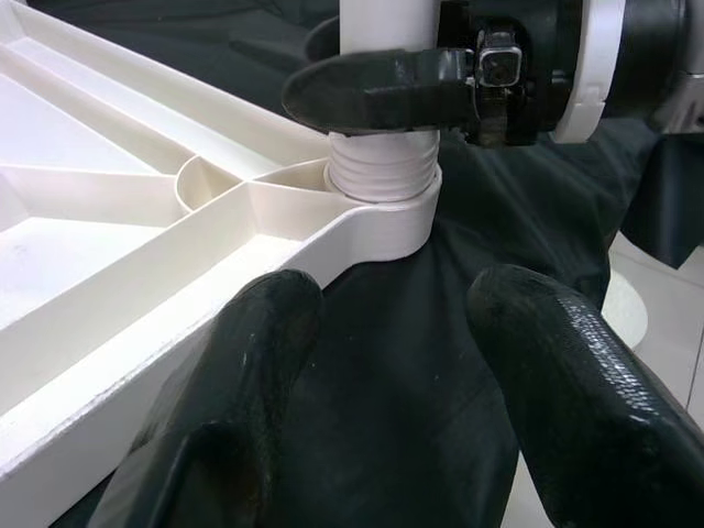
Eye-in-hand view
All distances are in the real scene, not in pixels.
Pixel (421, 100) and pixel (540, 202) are 0.13m apart.
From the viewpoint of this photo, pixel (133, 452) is 0.06m away.
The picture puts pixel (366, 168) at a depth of 0.16m.
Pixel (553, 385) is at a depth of 0.07m.
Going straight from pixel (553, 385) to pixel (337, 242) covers 0.11m.
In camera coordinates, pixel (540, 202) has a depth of 0.23m.
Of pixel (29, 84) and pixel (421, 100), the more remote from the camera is pixel (29, 84).
